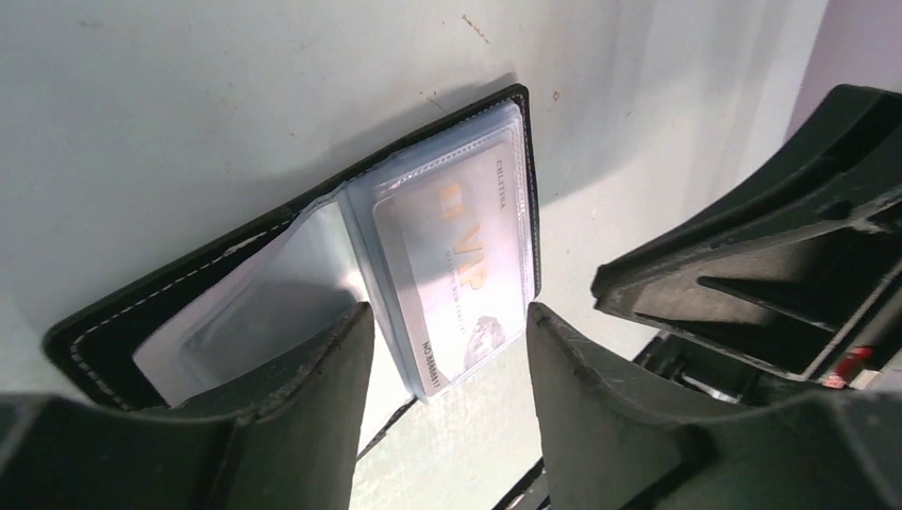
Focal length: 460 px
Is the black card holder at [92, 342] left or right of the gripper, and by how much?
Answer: left 78 mm
